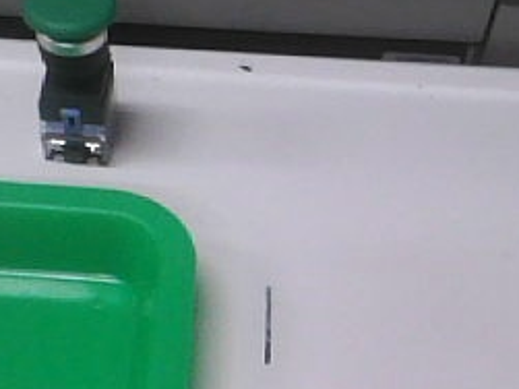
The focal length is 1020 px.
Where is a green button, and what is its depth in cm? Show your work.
Pixel: (67, 7)
Endpoints: (23, 9), (114, 9)
Apparent size = 114 − 23 = 91 px
True size ≈ 3.6 cm
Depth = focal length × true size ÷ apparent size = 1020 × 3.6 ÷ 91 = 40.4 cm
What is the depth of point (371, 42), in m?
0.51
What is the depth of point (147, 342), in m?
0.37
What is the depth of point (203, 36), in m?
0.52
